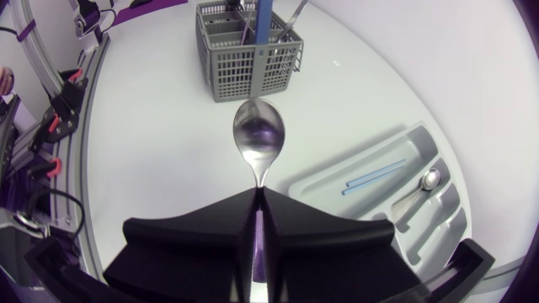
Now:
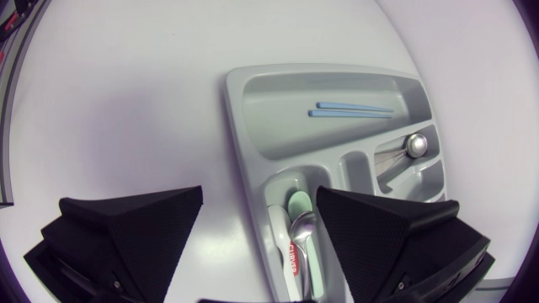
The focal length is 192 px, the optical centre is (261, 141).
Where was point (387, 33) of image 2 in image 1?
[390, 81]
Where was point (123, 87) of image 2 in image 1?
[211, 204]
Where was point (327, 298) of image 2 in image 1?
out of view
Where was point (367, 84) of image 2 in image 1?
[381, 152]
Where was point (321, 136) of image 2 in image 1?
[353, 206]
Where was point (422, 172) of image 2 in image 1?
[440, 197]
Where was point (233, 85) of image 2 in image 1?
[293, 193]
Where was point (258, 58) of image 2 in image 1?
[301, 162]
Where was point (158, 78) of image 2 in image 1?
[237, 194]
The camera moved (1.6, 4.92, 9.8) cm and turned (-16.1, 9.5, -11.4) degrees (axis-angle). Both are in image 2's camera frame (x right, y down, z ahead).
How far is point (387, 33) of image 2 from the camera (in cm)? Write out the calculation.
In image 1: (390, 81)
Lens distortion: too large to triangulate
Depth ≈ 36.7 cm
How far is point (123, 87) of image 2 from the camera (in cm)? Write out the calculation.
In image 1: (211, 204)
Lens distortion: too large to triangulate
Depth ≈ 14.5 cm
